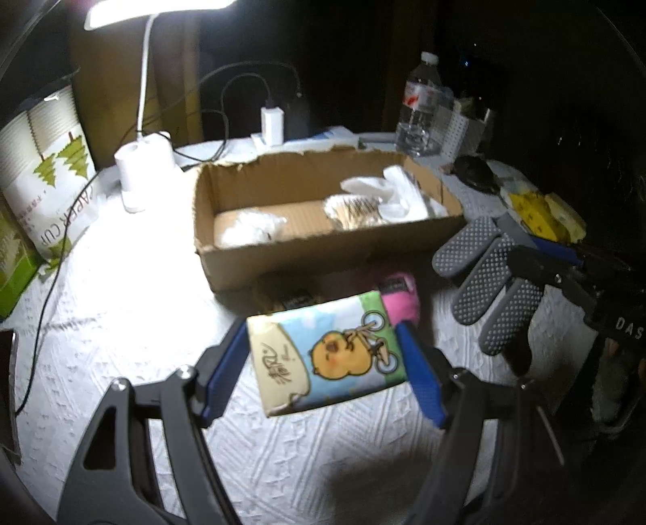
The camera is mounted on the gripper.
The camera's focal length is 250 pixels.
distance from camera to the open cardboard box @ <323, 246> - 20 centimetres
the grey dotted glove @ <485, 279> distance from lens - 14 centimetres
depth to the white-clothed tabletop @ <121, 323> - 17 centimetres
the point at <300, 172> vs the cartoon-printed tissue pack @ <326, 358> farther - the point at <300, 172>
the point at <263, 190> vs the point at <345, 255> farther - the point at <263, 190>
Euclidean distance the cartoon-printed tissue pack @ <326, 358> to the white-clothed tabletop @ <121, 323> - 21 centimetres
